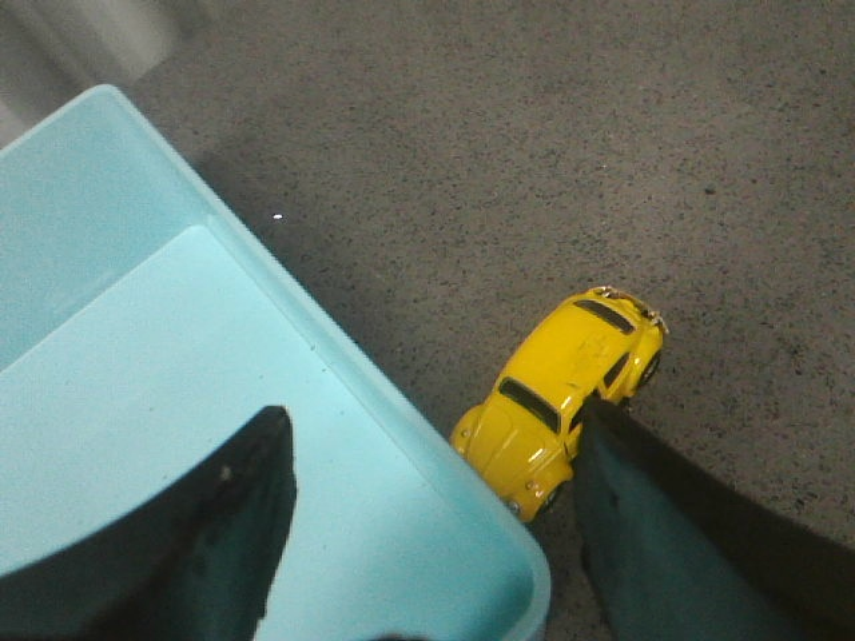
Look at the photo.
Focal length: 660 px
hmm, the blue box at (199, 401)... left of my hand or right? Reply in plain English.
The blue box at (199, 401) is positioned to the gripper's left.

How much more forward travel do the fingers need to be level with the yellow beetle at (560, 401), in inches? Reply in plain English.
The forward distance from the fingertips along the approach axis to the yellow beetle at (560, 401) is 4.6 inches.

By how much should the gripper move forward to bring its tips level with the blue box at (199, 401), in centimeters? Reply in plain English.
In the pointing direction, the distance still to close between the jaws and the blue box at (199, 401) is 19.4 centimeters.

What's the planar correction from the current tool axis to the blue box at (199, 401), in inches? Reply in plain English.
Aligning the claw with the blue box at (199, 401) in the end effector's frame takes 4.4 inches left and 3.7 inches down.

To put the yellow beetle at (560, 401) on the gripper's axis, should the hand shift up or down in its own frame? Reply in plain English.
In the gripper frame, pointing straight at the yellow beetle at (560, 401) requires the gripper to move down.

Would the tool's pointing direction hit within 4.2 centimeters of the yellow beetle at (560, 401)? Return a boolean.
False

